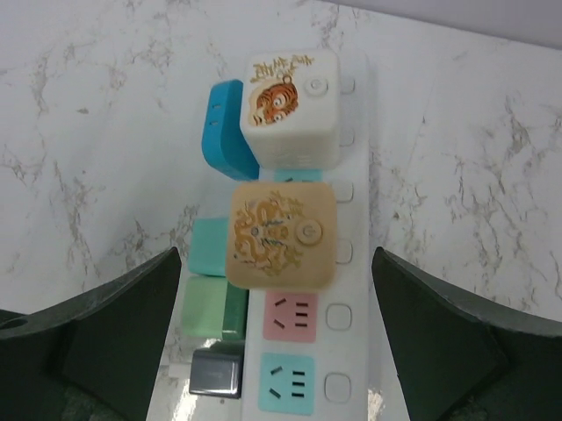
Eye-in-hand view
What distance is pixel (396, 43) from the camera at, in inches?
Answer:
approx. 11.6 inches
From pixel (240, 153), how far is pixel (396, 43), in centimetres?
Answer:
approx. 17.6 centimetres
